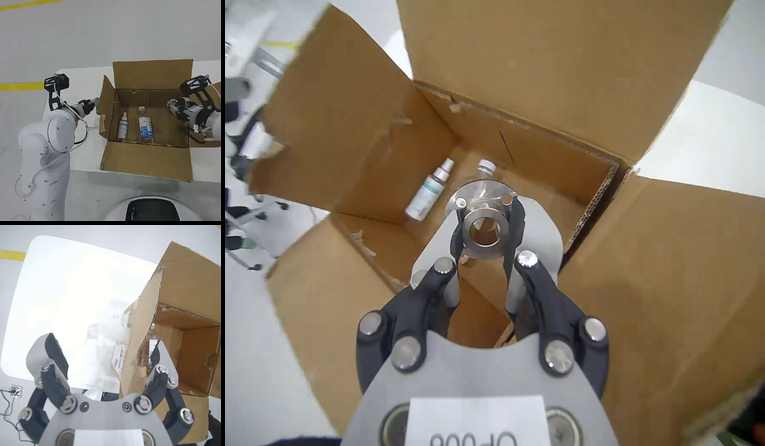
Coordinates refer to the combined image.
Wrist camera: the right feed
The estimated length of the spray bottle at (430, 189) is 5 in.
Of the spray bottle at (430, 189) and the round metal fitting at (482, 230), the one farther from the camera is the spray bottle.
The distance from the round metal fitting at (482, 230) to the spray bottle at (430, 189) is 11 in.
